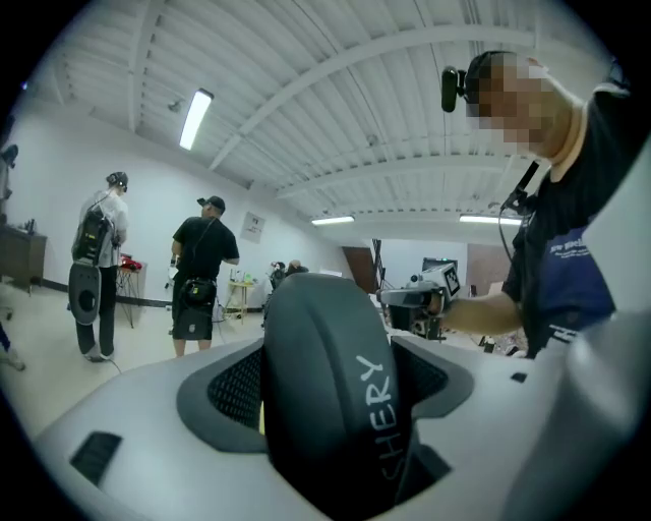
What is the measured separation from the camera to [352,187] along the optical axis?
8.924ft

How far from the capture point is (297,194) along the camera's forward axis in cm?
329.4

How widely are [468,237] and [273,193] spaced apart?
14.774ft

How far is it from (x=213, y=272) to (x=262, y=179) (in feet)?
8.55

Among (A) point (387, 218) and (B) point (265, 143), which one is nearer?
(B) point (265, 143)

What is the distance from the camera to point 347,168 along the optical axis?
2.22 metres

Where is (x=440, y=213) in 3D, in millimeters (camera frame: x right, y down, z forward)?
(2291, -1024, 2686)

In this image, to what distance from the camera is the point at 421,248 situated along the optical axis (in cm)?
545.7

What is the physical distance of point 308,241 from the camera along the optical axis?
14.336 feet

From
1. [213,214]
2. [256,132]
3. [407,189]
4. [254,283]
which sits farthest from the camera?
[254,283]

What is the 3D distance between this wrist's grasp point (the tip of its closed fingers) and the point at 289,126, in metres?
2.35

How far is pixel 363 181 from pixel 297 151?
1208 millimetres

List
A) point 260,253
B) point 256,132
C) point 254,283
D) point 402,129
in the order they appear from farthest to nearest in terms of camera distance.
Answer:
point 260,253 > point 254,283 > point 256,132 > point 402,129

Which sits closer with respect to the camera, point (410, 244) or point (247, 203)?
point (247, 203)

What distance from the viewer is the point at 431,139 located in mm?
1309

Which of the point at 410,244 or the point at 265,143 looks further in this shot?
the point at 410,244

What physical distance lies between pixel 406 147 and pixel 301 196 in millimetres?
2440

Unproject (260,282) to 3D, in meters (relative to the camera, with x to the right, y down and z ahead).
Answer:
(-1.540, 0.441, 3.271)

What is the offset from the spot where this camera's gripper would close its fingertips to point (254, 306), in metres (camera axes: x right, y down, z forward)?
(-1.677, 0.932, 3.064)

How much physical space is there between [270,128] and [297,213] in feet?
7.96

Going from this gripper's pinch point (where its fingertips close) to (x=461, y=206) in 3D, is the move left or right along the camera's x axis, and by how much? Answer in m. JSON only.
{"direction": "right", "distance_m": 2.486}

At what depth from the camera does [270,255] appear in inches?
134.00

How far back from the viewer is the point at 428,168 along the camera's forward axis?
1.55m

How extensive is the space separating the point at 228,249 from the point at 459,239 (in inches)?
159.76

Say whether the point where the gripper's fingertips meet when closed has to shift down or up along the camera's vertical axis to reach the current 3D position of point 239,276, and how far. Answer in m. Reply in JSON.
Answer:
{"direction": "down", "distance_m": 0.198}

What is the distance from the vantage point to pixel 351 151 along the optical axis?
184.0 cm

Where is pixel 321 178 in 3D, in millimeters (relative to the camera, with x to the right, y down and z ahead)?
(-135, -1497, 2527)
